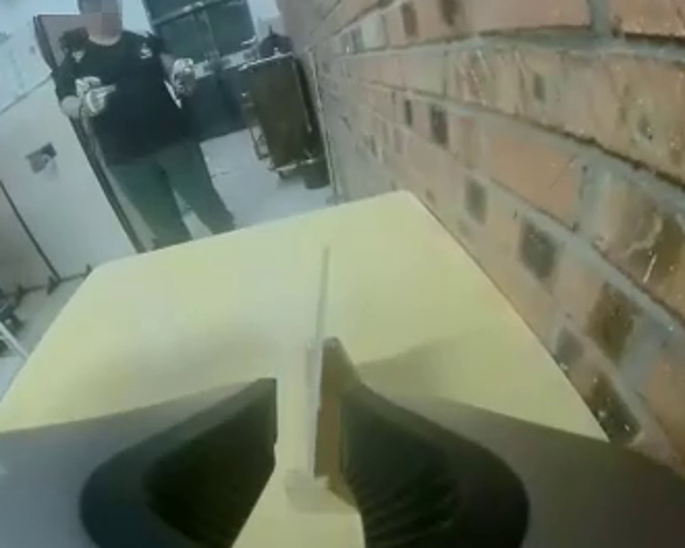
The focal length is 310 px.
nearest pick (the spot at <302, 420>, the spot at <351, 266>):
spot at <302, 420>
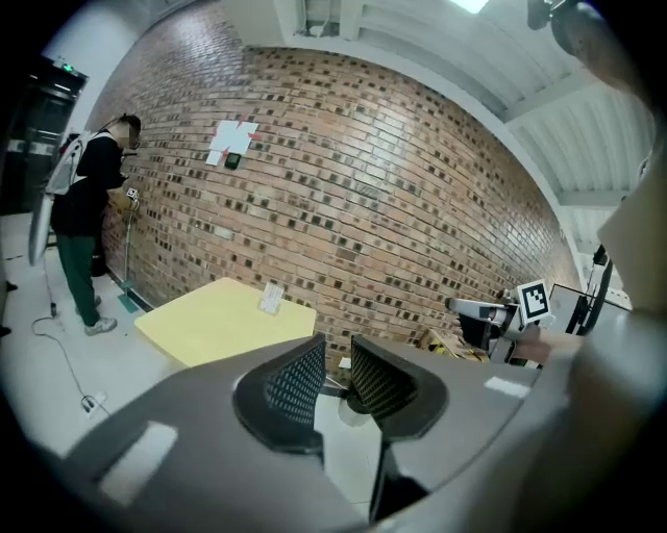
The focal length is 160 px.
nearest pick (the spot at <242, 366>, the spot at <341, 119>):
spot at <242, 366>
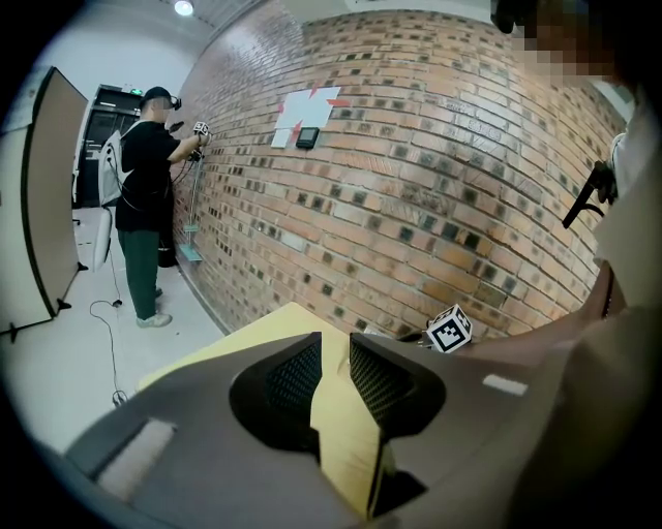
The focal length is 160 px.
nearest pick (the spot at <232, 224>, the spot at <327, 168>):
spot at <327, 168>
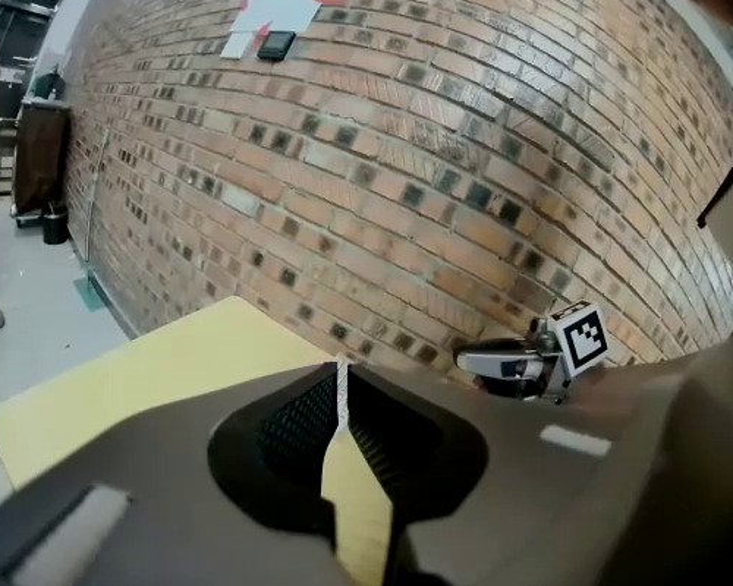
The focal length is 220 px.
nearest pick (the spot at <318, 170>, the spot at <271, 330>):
spot at <318, 170>
